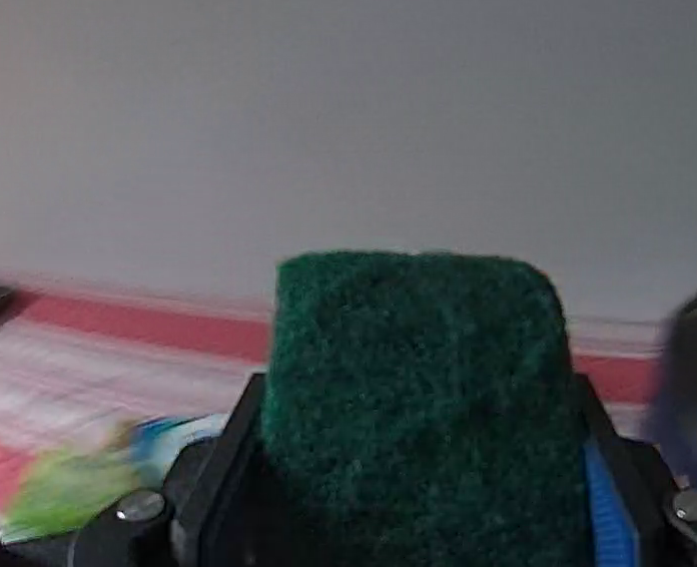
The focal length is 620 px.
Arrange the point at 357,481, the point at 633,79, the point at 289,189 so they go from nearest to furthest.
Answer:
the point at 357,481 < the point at 633,79 < the point at 289,189

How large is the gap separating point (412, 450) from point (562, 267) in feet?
1.128

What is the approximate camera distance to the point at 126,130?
0.414 meters

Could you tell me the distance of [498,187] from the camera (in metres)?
0.390

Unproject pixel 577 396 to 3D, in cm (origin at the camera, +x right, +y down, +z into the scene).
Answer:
(4.0, 2.1, 10.3)

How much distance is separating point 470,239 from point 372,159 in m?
0.086

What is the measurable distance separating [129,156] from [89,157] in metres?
0.036

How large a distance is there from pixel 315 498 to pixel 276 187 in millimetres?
340

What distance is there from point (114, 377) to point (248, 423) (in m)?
0.297

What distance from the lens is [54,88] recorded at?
0.406 meters

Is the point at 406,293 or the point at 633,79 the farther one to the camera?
the point at 633,79

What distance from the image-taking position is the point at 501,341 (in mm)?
103

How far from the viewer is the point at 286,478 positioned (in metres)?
0.095

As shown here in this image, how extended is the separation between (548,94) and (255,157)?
0.197 m

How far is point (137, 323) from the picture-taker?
423 mm

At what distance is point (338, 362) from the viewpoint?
102 mm

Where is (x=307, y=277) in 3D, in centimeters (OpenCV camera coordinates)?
(-0.7, -0.1, 11.0)

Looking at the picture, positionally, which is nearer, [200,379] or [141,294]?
[200,379]

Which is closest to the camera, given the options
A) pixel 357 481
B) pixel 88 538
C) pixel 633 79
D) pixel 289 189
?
pixel 88 538

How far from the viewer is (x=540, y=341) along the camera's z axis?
0.339 ft

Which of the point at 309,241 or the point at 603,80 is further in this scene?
the point at 309,241

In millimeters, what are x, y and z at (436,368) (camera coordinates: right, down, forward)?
(14, 14, 101)

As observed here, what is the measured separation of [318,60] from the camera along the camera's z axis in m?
0.371
